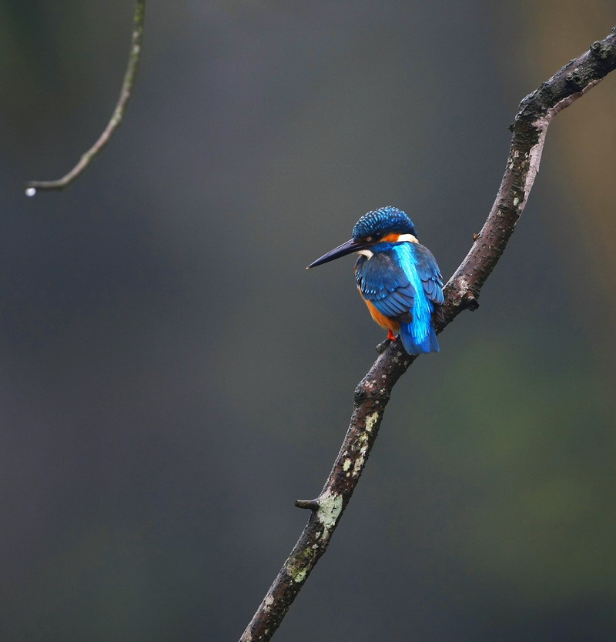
(1) Tell me if the kingfisher would slide into a 4 inches opening without touching the sides.
Solution: yes
